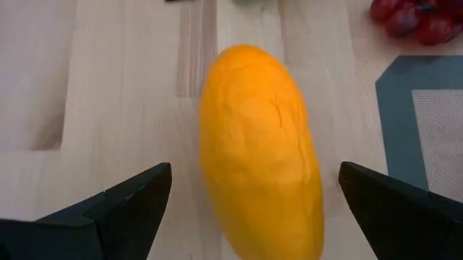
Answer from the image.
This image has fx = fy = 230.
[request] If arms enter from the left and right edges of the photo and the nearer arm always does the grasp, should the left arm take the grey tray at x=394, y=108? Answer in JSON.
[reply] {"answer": "no"}
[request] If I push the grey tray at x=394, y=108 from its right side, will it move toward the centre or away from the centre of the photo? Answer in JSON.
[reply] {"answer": "toward the centre"}
